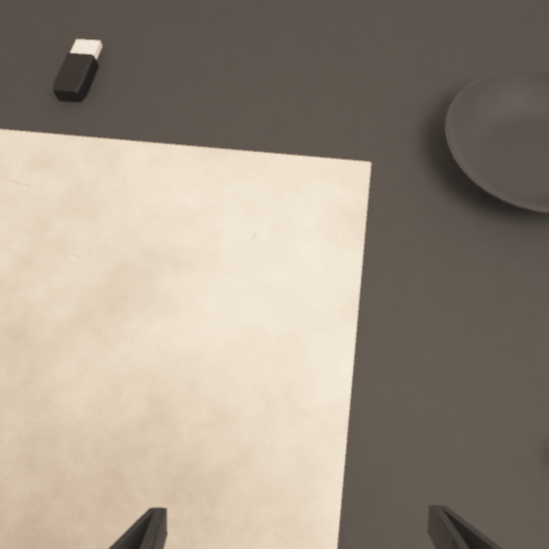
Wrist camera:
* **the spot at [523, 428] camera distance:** 25.0 cm
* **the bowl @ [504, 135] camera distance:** 32.8 cm
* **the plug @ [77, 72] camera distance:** 36.3 cm
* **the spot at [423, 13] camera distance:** 39.2 cm
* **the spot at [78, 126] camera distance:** 35.6 cm
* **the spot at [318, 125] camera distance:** 34.5 cm
